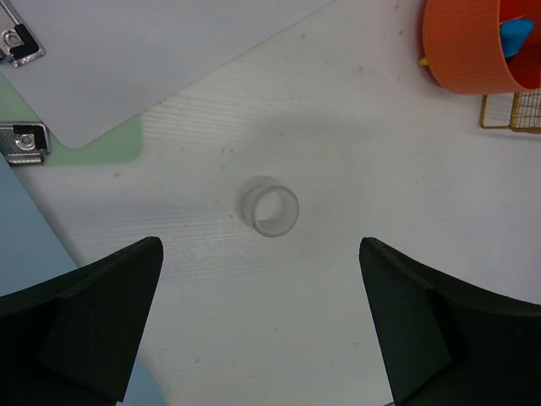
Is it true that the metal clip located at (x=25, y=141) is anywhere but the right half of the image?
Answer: Yes.
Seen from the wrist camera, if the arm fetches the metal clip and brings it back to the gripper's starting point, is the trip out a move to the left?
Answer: Yes.
